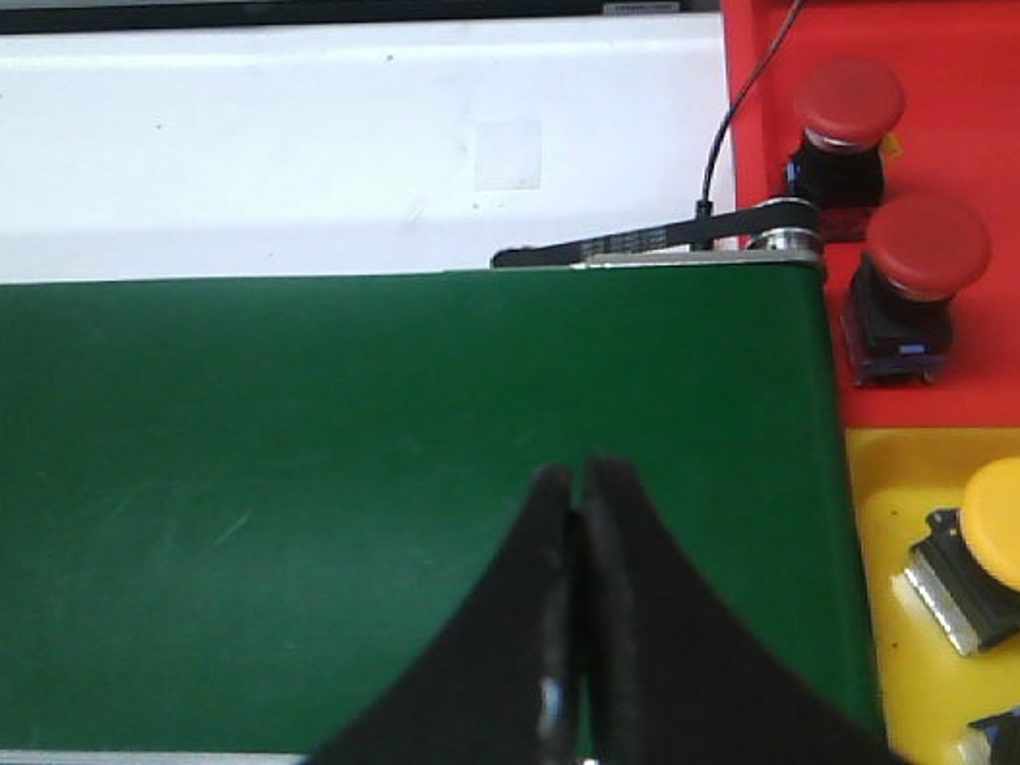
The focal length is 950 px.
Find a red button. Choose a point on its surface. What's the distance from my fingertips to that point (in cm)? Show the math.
Where the fingertips would meet: at (597, 539), depth ≈ 11.7 cm
Red button: at (852, 97), depth ≈ 33.7 cm
Ahead = object depth - fingertip depth = 33.7 - 11.7 = 22.0 cm
Right of the fingertips ≈ 9.6 cm
Down from the fingertips ≈ -9.5 cm
Distance = √(ahead² + right² + down²) = √(22.0² + 9.6² + (-9.5)²) = 25.8 cm
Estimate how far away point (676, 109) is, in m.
0.44
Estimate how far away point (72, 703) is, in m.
0.26
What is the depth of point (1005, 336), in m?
0.37
